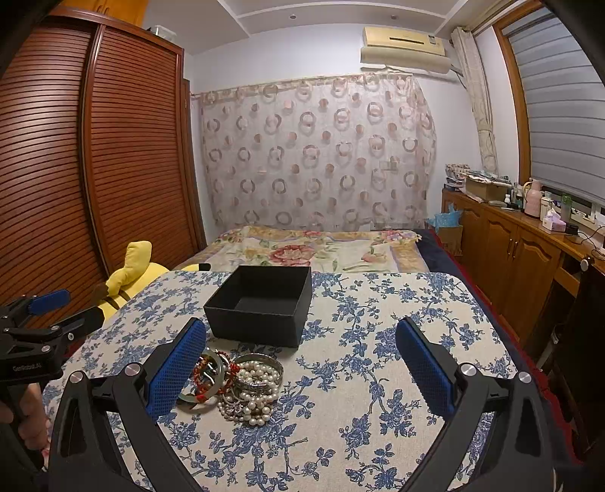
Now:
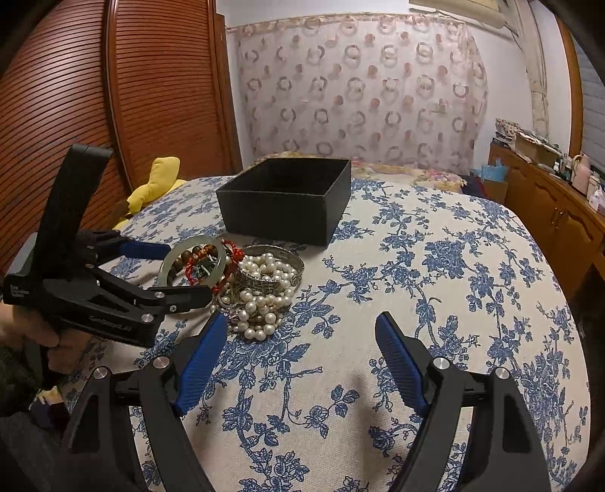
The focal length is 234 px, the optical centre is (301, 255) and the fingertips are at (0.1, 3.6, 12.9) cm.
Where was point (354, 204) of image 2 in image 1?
[316, 303]
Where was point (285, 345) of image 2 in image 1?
[279, 426]
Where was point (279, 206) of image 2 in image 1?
[257, 322]
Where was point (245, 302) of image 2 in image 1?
[246, 401]
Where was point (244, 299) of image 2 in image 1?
[244, 398]
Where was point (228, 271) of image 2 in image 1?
[227, 377]
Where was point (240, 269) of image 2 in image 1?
[238, 378]
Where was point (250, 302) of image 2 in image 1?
[251, 402]
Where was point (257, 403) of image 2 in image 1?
[268, 466]
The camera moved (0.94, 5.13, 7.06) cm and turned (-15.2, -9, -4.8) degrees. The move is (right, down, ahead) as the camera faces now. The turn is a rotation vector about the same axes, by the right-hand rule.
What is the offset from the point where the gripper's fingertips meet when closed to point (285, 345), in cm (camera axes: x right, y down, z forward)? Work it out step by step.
Match in image 1: (279, 426)
Lens distortion: too large to triangulate
Depth ≈ 15.3 cm
Right of the camera ≈ -1.1 cm
Down from the camera ≈ 6.3 cm
Offset = (right, down, depth) − fingertips = (-1.1, 6.3, 15.3) − (0.1, 3.6, 12.9) = (-1.2, 2.7, 2.4) cm
If I closed now, would that point be between the fingertips? no
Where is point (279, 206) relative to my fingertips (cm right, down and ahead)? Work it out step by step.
Match in image 1: (257, 322)
Lens distortion: too large to triangulate
Depth ≈ 22.4 cm
Right of the camera = (x − centre x) × depth / focal length = (279 − 301) × 22.4 / 234 = -2.1 cm
Down from the camera = (y − centre y) × depth / focal length = (206 − 255) × 22.4 / 234 = -4.7 cm
Offset = (right, down, depth) − fingertips = (-2.1, -4.7, 22.4) − (0.1, 3.6, 12.9) = (-2.2, -8.3, 9.5) cm
If I closed now, would that point be between the fingertips? no
